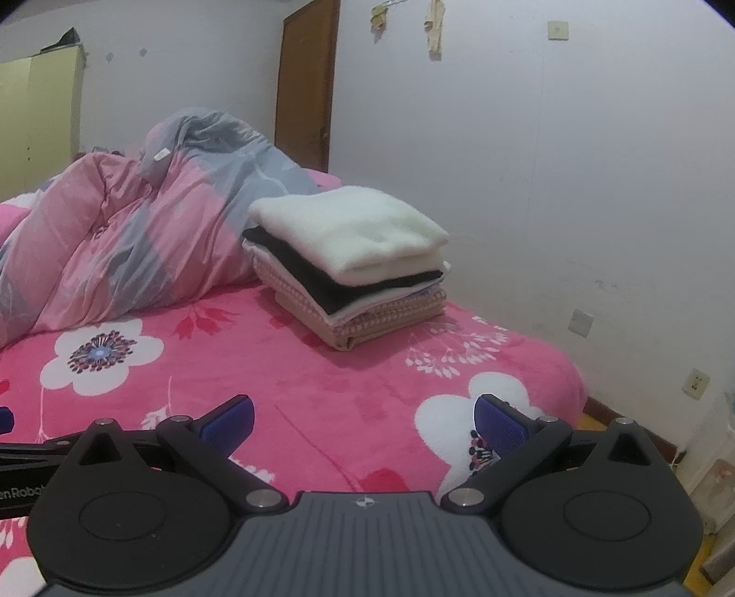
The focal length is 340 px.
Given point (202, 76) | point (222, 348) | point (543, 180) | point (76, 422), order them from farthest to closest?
point (202, 76) → point (543, 180) → point (222, 348) → point (76, 422)

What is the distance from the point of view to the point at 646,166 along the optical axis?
30.36 inches

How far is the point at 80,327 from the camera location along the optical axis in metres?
0.497

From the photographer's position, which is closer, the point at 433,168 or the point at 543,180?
the point at 543,180

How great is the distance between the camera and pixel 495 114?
1163 millimetres

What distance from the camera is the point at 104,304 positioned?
51.4 centimetres

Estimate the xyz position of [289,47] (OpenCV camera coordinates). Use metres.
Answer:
(-0.615, -2.017, 2.187)

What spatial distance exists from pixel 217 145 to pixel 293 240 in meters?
0.489

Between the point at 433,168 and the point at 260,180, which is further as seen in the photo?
the point at 433,168

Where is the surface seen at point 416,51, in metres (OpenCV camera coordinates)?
(0.241, -1.207, 1.365)

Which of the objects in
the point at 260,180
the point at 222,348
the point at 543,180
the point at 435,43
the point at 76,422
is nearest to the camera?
the point at 76,422

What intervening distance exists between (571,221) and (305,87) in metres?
1.981

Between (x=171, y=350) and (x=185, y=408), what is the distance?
15.8cm

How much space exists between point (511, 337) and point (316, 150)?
6.496 ft

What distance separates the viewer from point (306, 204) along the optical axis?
51.1 centimetres

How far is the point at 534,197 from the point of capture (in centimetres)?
112.9

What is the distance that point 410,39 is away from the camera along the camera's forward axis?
136.7 cm

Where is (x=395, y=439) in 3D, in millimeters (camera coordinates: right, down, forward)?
(30, 149, 348)

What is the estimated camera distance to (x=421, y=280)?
53.6 cm

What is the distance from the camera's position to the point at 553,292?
114.6 cm

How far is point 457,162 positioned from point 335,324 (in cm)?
118.7

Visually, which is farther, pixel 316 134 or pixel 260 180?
pixel 316 134

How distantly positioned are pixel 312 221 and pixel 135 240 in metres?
0.374
